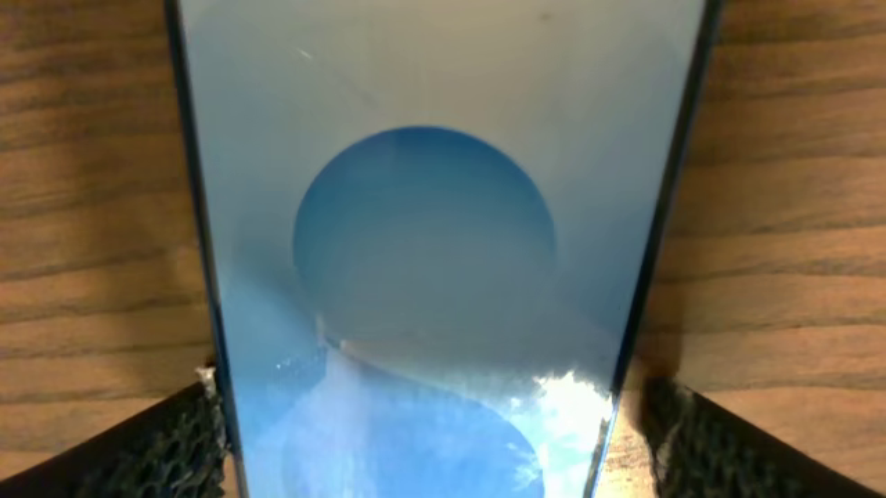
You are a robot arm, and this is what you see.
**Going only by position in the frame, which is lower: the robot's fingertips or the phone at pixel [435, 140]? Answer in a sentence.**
The robot's fingertips are lower in the frame.

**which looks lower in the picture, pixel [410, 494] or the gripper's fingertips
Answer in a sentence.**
In the picture, pixel [410, 494] appears lower than the gripper's fingertips.

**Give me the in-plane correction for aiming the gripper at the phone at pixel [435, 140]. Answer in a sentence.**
Adjust 0.1cm left and 5.6cm up.

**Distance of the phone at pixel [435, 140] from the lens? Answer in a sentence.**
It's 7.2cm away.

